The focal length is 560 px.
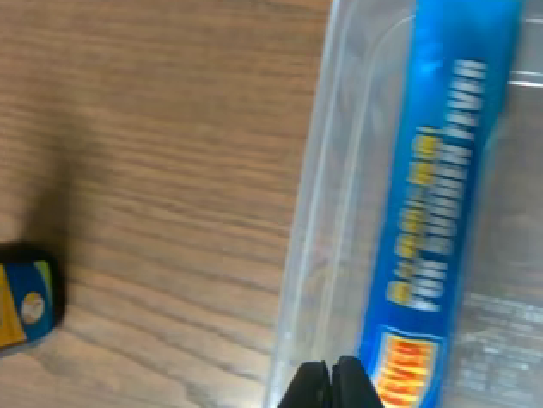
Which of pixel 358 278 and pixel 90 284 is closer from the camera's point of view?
pixel 358 278

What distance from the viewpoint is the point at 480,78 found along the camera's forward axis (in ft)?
0.48

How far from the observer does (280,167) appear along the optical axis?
0.829 ft

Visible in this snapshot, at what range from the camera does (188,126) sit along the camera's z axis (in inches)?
10.57

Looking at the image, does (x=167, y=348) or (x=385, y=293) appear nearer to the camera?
(x=385, y=293)

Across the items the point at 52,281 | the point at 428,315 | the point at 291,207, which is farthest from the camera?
the point at 52,281

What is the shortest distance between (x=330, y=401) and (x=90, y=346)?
0.769 ft

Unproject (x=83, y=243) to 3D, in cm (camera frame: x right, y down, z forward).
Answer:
(-9.2, 2.0, 28.8)

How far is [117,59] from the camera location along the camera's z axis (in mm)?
282

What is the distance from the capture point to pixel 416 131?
0.15 meters

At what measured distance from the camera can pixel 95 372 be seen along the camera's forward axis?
284 millimetres

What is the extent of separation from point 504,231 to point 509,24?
0.330ft

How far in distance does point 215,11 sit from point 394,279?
0.17 m

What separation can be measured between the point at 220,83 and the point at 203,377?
0.450 ft

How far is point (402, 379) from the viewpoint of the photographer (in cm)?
15.9

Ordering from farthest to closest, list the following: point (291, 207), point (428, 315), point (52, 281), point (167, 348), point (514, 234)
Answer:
point (52, 281), point (167, 348), point (291, 207), point (514, 234), point (428, 315)

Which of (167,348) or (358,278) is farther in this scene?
(167,348)

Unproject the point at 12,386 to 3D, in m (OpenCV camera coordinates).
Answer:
(-0.132, 0.094, 0.301)

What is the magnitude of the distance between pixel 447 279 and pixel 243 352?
129 millimetres

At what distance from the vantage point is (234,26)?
26.1cm

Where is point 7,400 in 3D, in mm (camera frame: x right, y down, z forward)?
(-135, 101, 302)

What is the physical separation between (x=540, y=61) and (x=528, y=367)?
0.402 ft

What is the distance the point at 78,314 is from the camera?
0.29 meters
